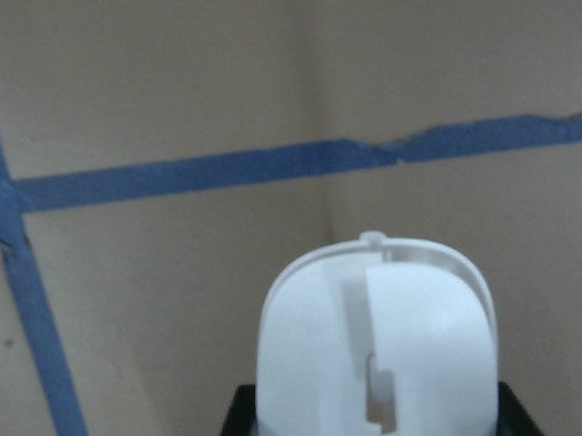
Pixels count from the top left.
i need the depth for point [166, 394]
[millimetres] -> The camera is 195 millimetres from point [166, 394].
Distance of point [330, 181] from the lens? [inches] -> That's 7 inches.
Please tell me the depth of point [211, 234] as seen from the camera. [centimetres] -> It's about 18 centimetres away.
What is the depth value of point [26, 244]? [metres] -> Roughly 0.18 metres.
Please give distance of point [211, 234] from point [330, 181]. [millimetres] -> Approximately 40 millimetres.
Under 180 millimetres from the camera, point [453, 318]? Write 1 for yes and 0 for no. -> 1
